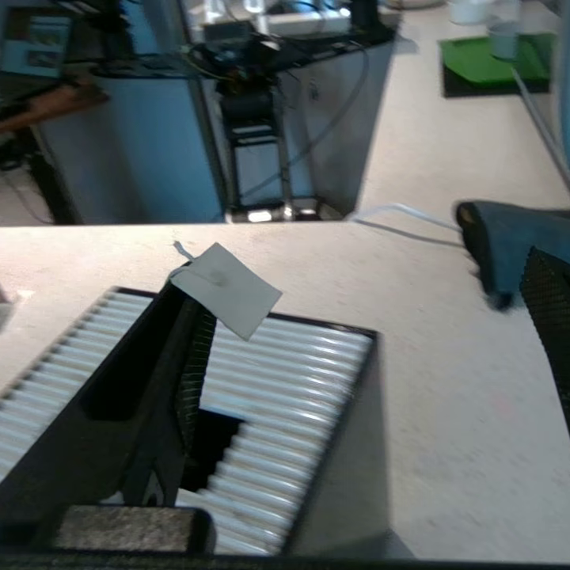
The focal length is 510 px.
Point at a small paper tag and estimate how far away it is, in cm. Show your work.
Location: (216, 279)
Endpoints: (192, 261), (264, 317)
Apparent size = sqrt((264 - 192)**2 + (317 - 261)**2) = 91 px
Physical size ~ 1.9 cm
Depth = focal length * physical size / apparent size = 510 * 1.9 / 91 = 10.6 cm
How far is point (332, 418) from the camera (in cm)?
17.3
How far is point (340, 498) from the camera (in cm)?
17.8
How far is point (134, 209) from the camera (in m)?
1.820
